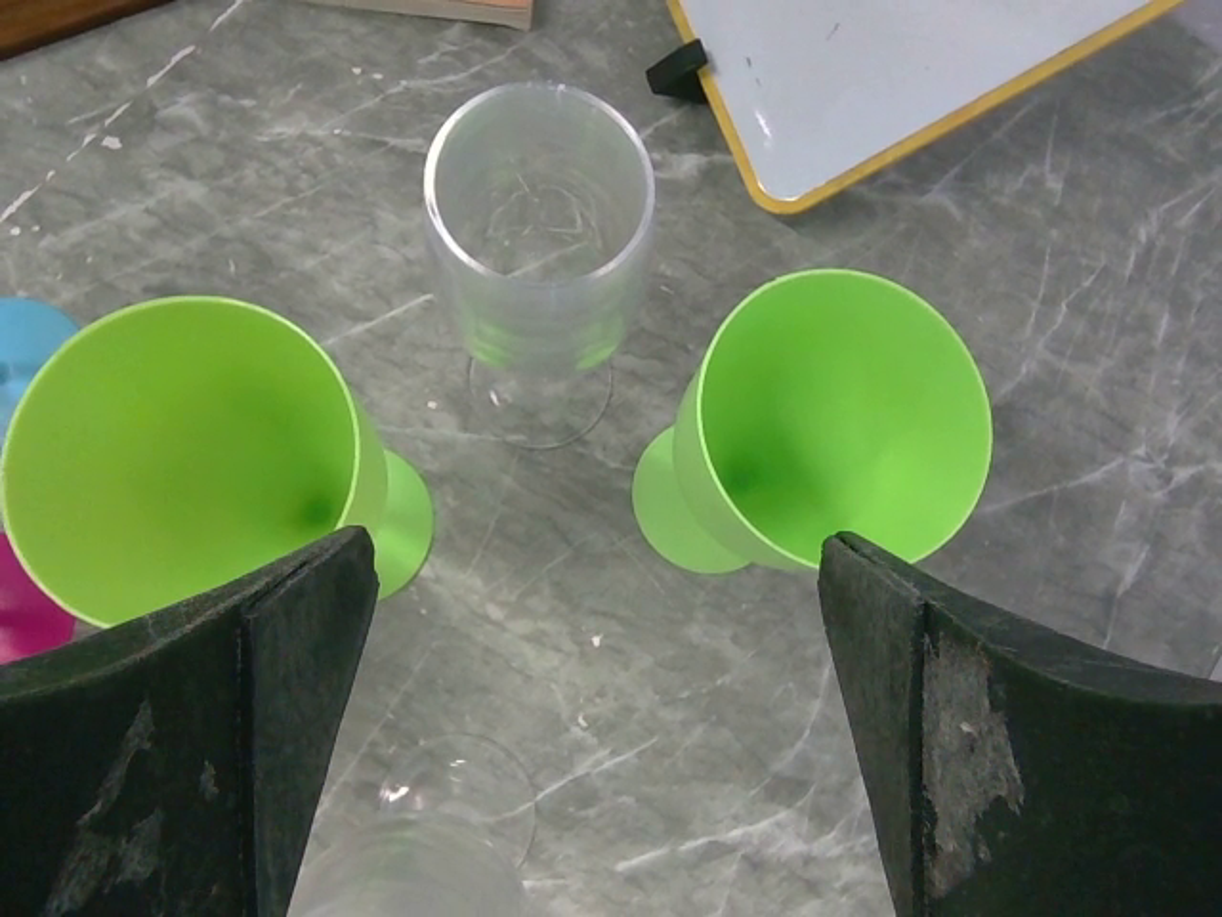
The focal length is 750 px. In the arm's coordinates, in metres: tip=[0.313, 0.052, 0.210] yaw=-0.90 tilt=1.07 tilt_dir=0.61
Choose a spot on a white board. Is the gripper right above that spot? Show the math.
White board: pixel (825, 90)
Going straight down, the gripper lands at: (573, 568)
Offset right in the image ≈ 0.113 m
Offset up in the image ≈ 0.219 m
Image right, in the arm's axes = (cos(yaw), sin(yaw)) = (cos(-0.90), sin(-0.90)) = (0.622, -0.783)
Image up, in the arm's axes = (-sin(yaw), cos(yaw)) = (0.783, 0.622)
Move = offset right × image right + offset up × image up = 0.113 × (0.622, -0.783) + 0.219 × (0.783, 0.622) = (0.242, 0.048) m
New position = tip + move = (0.313, 0.052) + (0.242, 0.048) = (0.555, 0.100) m
Distance to move = √(0.242² + 0.048²) = 0.247 m
Lined up (within 0.02 m)? 0.247 ≥ 0.02, so no
